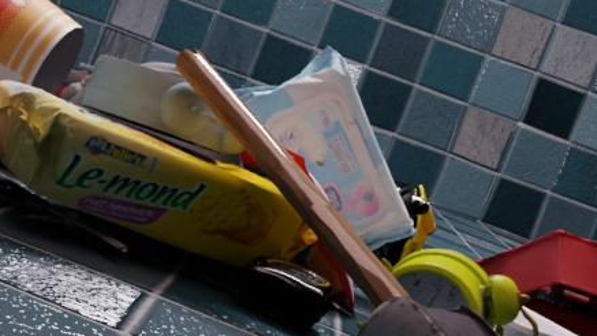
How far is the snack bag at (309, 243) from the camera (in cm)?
100.8
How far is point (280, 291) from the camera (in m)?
0.850
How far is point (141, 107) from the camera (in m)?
1.076
